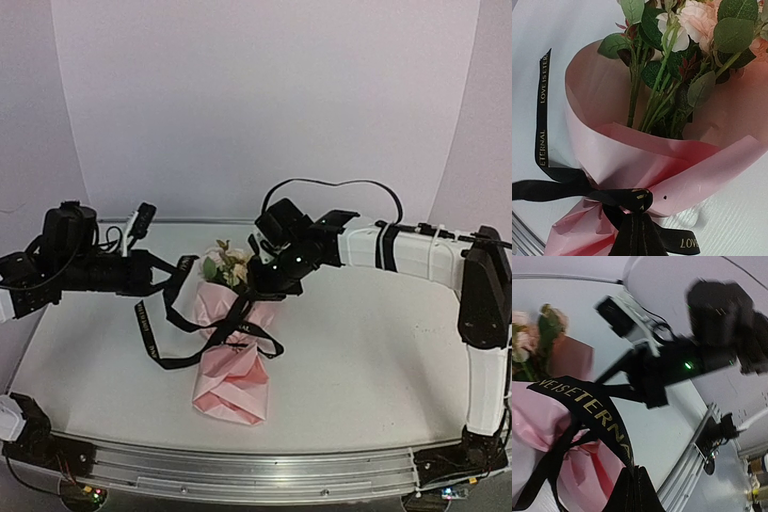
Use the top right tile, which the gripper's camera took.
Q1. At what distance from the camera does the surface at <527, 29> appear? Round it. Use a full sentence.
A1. Looking through the camera, the surface at <527, 29> is about 32 centimetres away.

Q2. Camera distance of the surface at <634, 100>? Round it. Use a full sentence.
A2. The range from the camera to the surface at <634, 100> is 20 centimetres.

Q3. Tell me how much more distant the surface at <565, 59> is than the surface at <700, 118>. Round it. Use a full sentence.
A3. The camera's distance to the surface at <565, 59> is greater than its distance to the surface at <700, 118> by 7 centimetres.

